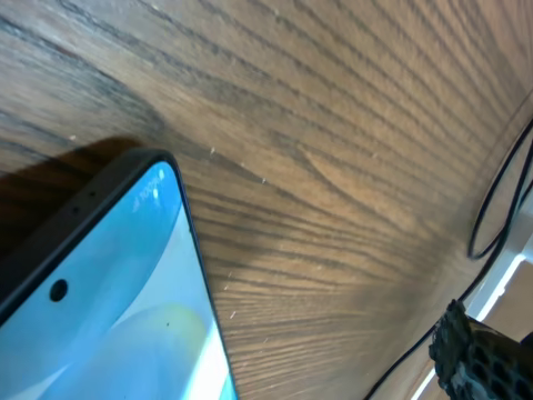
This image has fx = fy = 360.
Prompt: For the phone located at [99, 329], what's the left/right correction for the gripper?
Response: It comes to 3.4 centimeters left.

